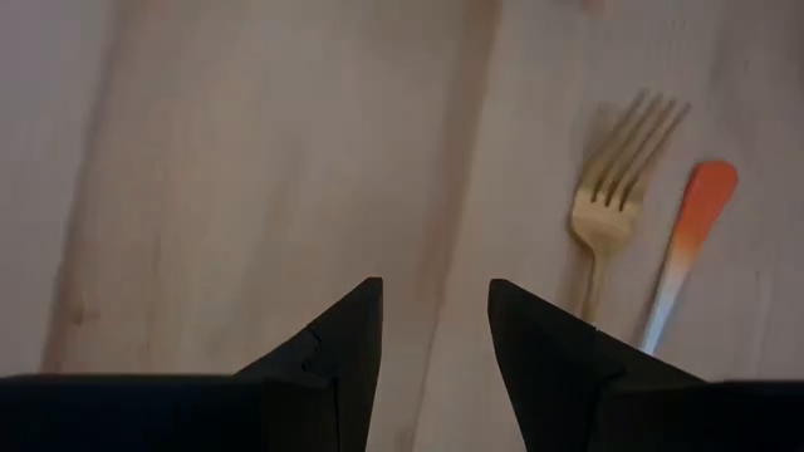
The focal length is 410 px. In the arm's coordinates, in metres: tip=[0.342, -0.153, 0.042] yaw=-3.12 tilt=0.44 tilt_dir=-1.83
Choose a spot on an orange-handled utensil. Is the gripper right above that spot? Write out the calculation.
Orange-handled utensil: at (712, 181)
Going straight down, the gripper lands at: (415, 288)
Error right in the picture ≈ 0.123 m
Error up in the picture ≈ 0.043 m
Picture right, in the arm's axes = (cos(yaw), sin(yaw)) = (cos(-3.12), sin(-3.12)) = (-1.000, -0.022)
Picture up, in the arm's axes = (-sin(yaw), cos(yaw)) = (0.022, -1.000)
Move = error right × picture right + error up × picture up = 0.123 × (-1.000, -0.022) + 0.043 × (0.022, -1.000) = (-0.122, -0.046) m
Target = tip + move = (0.342, -0.153) + (-0.122, -0.046) = (0.220, -0.199) m
Length of the move = √((-0.122)² + (-0.046)²) = 0.130 m
Lined up (within 0.02 m)? 0.130 ≥ 0.02, so no
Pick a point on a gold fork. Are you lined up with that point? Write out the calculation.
Gold fork: at (607, 206)
Going straight down, the gripper lands at: (415, 288)
Error right in the picture ≈ 0.077 m
Error up in the picture ≈ 0.032 m
Picture right, in the arm's axes = (cos(yaw), sin(yaw)) = (cos(-3.12), sin(-3.12)) = (-1.000, -0.022)
Picture up, in the arm's axes = (-sin(yaw), cos(yaw)) = (0.022, -1.000)
Move = error right × picture right + error up × picture up = 0.077 × (-1.000, -0.022) + 0.032 × (0.022, -1.000) = (-0.076, -0.034) m
Target = tip + move = (0.342, -0.153) + (-0.076, -0.034) = (0.266, -0.187) m
Length of the move = √((-0.076)² + (-0.034)²) = 0.083 m
Lined up (within 0.02 m)? 0.083 ≥ 0.02, so no
